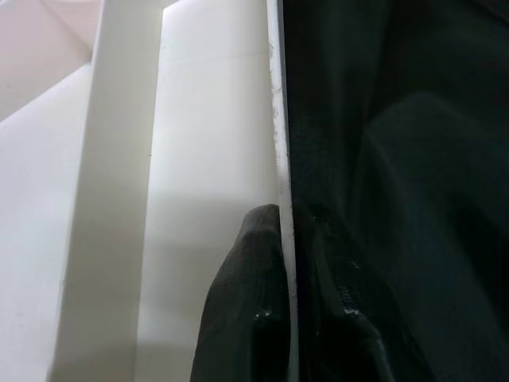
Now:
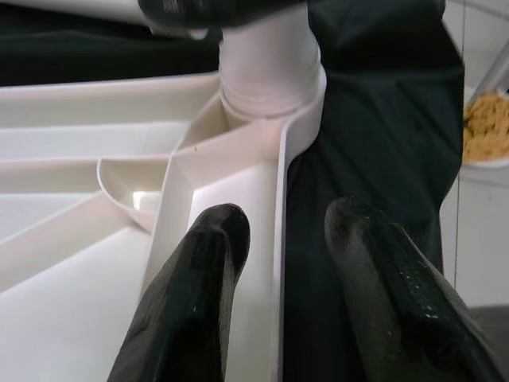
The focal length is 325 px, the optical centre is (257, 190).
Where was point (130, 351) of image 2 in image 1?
on the gripper
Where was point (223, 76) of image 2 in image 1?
out of view
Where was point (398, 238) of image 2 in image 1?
on the gripper
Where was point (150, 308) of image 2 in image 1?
on the gripper
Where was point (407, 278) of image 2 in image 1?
on the gripper
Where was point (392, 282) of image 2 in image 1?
on the gripper
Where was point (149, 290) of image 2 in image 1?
on the gripper
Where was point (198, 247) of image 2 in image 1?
on the gripper
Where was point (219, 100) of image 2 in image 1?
out of view
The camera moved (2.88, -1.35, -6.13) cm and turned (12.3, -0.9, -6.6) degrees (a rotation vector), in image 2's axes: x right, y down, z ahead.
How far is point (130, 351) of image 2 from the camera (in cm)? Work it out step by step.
Match in image 1: it moves with the camera, so can't triangulate
Depth ≈ 5.8 cm
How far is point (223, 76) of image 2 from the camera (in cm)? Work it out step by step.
Match in image 1: out of view, so can't triangulate
Depth ≈ 15.3 cm
